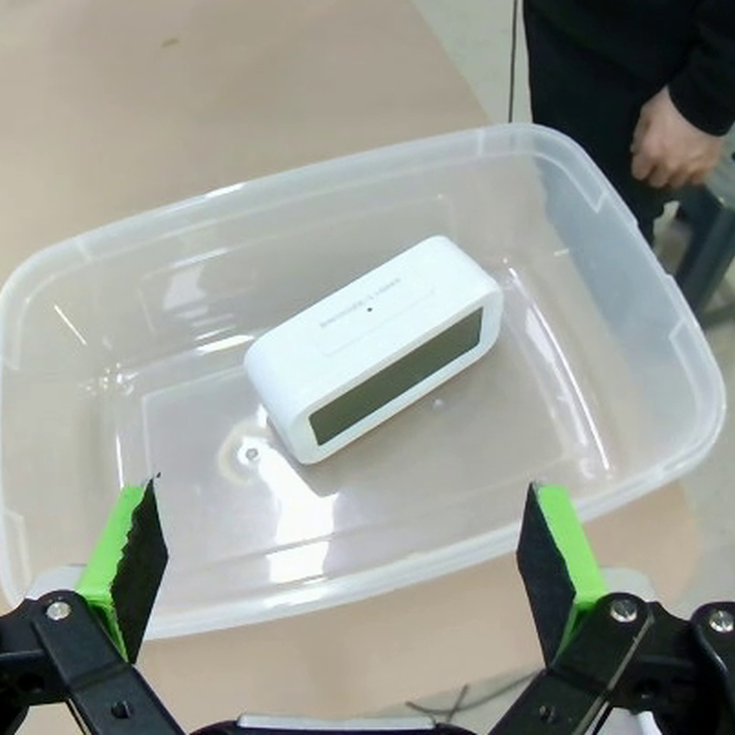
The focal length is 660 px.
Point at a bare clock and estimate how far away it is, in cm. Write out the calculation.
Pixel: (376, 345)
Endpoints: (268, 412), (493, 277)
Apparent size = sqrt((493 - 268)**2 + (412 - 277)**2) = 262 px
Physical size ~ 13.3 cm
Distance = focal length * physical size / apparent size = 660 * 13.3 / 262 = 33.5 cm
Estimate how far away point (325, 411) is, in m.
0.318
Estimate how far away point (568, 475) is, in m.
0.340
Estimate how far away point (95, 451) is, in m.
0.379
